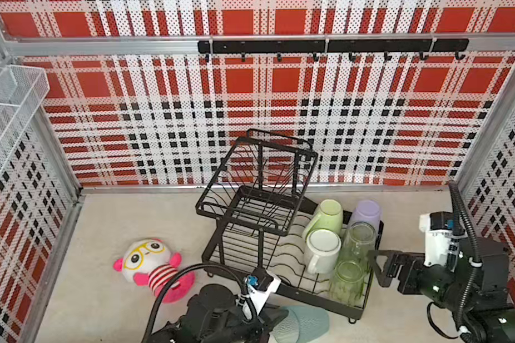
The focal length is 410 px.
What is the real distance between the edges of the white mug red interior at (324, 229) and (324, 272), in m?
0.106
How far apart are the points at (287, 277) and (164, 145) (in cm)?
52.0
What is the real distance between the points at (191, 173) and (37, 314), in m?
0.576
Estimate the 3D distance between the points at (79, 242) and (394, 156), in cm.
94.0
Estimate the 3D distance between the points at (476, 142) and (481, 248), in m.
0.717
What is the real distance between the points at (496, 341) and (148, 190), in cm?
105.9
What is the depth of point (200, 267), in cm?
70.6
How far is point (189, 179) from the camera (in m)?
1.278
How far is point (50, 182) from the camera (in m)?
1.163
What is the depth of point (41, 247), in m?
1.102
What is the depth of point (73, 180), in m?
1.235
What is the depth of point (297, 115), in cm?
109.9
